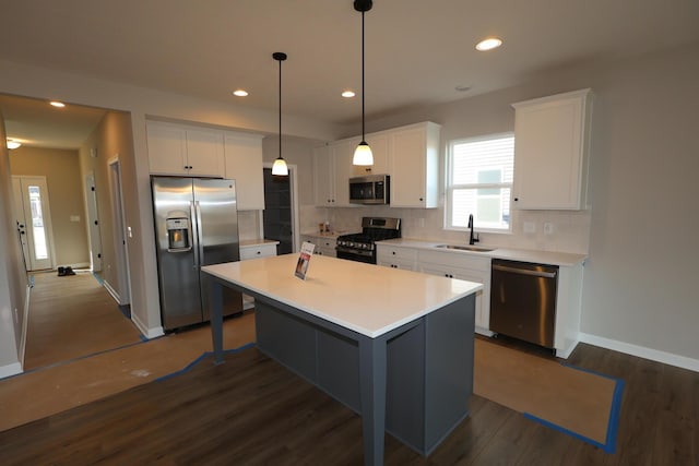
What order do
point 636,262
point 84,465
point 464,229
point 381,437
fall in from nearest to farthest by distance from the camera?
point 381,437 → point 84,465 → point 636,262 → point 464,229

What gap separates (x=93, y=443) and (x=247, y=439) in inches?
37.4

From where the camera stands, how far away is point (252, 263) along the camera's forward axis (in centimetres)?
304

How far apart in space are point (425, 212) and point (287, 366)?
8.62 feet

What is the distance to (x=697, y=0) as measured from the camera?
203cm

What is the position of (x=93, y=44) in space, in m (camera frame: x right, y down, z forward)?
(-1.87, -1.38, 2.45)

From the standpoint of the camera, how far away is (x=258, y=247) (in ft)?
14.7

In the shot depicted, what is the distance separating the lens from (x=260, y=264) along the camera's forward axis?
2.98 metres

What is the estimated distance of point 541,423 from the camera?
2.18 metres

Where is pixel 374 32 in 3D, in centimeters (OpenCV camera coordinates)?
(17, -141, 235)

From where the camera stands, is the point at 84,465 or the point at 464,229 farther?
the point at 464,229

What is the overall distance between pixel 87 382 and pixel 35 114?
360 cm

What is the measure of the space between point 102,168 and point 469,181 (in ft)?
17.3

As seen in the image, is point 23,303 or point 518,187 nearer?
point 518,187

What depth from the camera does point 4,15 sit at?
2.06m

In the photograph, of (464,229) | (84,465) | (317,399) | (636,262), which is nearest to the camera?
(84,465)

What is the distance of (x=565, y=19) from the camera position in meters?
2.19

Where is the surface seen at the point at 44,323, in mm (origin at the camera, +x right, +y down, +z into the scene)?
(-3729, 1108, 4098)

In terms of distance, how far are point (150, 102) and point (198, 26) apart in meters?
1.57

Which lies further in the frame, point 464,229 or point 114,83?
point 464,229

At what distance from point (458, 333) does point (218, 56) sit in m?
2.74

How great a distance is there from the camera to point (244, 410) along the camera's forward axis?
2385mm

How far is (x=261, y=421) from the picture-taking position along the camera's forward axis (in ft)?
7.43
